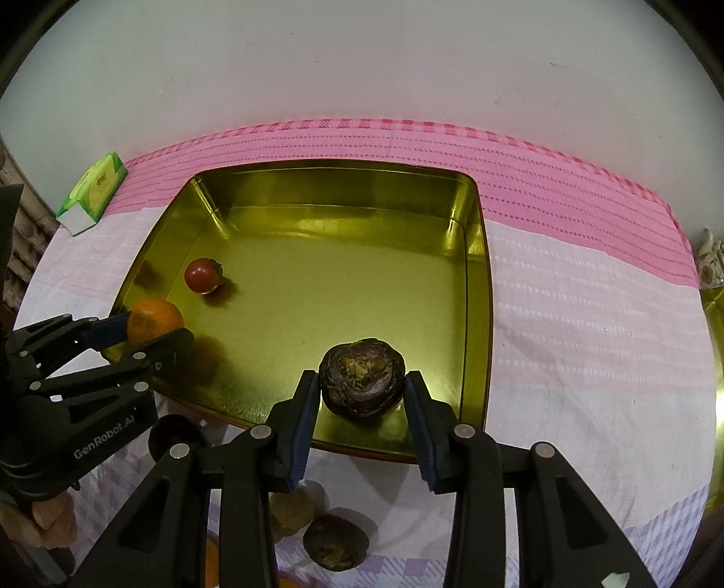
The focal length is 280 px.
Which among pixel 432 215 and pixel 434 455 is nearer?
pixel 434 455

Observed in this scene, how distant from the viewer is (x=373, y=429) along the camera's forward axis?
147 mm

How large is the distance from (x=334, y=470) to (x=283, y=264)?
14.7 centimetres

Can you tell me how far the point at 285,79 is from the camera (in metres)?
0.252

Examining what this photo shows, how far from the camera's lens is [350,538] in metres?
0.103

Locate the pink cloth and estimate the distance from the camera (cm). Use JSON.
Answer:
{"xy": [565, 190], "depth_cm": 22.1}

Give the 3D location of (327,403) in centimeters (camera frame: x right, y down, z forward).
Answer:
(-1.4, 4.1, 11.3)

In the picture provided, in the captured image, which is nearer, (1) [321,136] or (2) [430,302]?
(2) [430,302]

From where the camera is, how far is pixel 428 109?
0.865ft

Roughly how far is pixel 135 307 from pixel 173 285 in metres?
0.071

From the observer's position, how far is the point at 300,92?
26.8cm

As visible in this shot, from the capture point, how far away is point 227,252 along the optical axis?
0.214 metres

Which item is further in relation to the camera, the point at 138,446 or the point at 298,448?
the point at 138,446

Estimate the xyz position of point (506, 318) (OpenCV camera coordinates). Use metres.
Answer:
(0.099, 0.008, 0.169)

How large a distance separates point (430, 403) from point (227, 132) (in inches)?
16.75

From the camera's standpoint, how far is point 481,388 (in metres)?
0.111

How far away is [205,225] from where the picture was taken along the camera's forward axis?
0.229 meters

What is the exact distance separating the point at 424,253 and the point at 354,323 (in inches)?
2.87

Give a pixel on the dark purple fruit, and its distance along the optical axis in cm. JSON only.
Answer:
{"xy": [360, 379], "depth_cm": 10.7}

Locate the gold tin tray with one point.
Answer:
[470,289]
